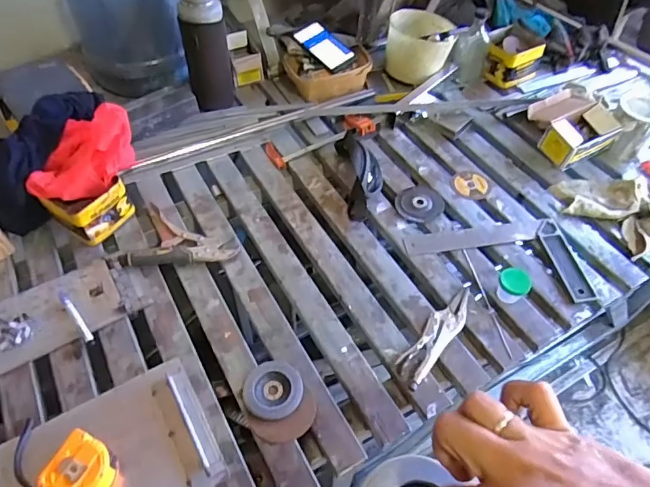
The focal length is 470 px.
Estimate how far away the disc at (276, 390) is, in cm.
71.8
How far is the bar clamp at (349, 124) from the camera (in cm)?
106.6
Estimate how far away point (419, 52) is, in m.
1.105
